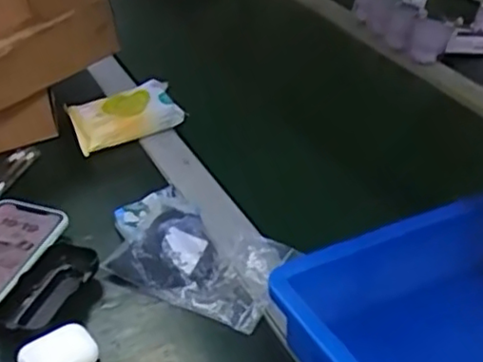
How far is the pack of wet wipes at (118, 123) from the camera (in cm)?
81.8
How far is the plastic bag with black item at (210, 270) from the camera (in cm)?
61.2
